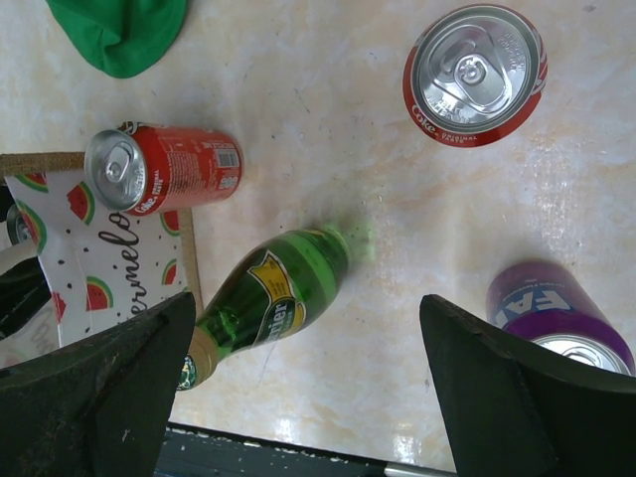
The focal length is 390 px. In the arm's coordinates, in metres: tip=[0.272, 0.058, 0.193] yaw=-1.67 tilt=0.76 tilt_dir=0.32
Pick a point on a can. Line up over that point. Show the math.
Can: pixel (144, 169)
Spot straight below the gripper: (390, 228)
Gap right in the picture ~ -0.140 m
Gap up in the picture ~ 0.045 m
Picture right, in the arm's axes = (cos(yaw), sin(yaw)) = (cos(-1.67), sin(-1.67)) = (-0.099, -0.995)
Picture up, in the arm's axes = (-sin(yaw), cos(yaw)) = (0.995, -0.099)
Move = gap right * picture right + gap up * picture up = -0.140 * (-0.099, -0.995) + 0.045 * (0.995, -0.099) = (0.059, 0.135) m
Target = tip + move = (0.272, 0.058) + (0.059, 0.135) = (0.331, 0.193) m
Length of the move = sqrt(0.059**2 + 0.135**2) = 0.147 m
Already lined up (within 0.02 m)? 0.147 >= 0.02, so no
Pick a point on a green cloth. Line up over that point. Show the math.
Green cloth: pixel (122, 37)
Spot straight below the gripper: (390, 228)
Gap right in the picture ~ -0.243 m
Gap up in the picture ~ 0.162 m
Picture right, in the arm's axes = (cos(yaw), sin(yaw)) = (cos(-1.67), sin(-1.67)) = (-0.099, -0.995)
Picture up, in the arm's axes = (-sin(yaw), cos(yaw)) = (0.995, -0.099)
Move = gap right * picture right + gap up * picture up = -0.243 * (-0.099, -0.995) + 0.162 * (0.995, -0.099) = (0.185, 0.226) m
Target = tip + move = (0.272, 0.058) + (0.185, 0.226) = (0.457, 0.284) m
Length of the move = sqrt(0.185**2 + 0.226**2) = 0.292 m
Already lined up (within 0.02 m)? 0.292 >= 0.02, so no
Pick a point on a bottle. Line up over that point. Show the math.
Bottle: pixel (288, 280)
Spot straight below the gripper: (390, 228)
Gap right in the picture ~ -0.044 m
Gap up in the picture ~ -0.020 m
Picture right, in the arm's axes = (cos(yaw), sin(yaw)) = (cos(-1.67), sin(-1.67)) = (-0.099, -0.995)
Picture up, in the arm's axes = (-sin(yaw), cos(yaw)) = (0.995, -0.099)
Move = gap right * picture right + gap up * picture up = -0.044 * (-0.099, -0.995) + (-0.020) * (0.995, -0.099) = (-0.016, 0.046) m
Target = tip + move = (0.272, 0.058) + (-0.016, 0.046) = (0.256, 0.104) m
Length of the move = sqrt((-0.016)**2 + 0.046**2) = 0.049 m
Already lined up (within 0.02 m)? 0.049 >= 0.02, so no
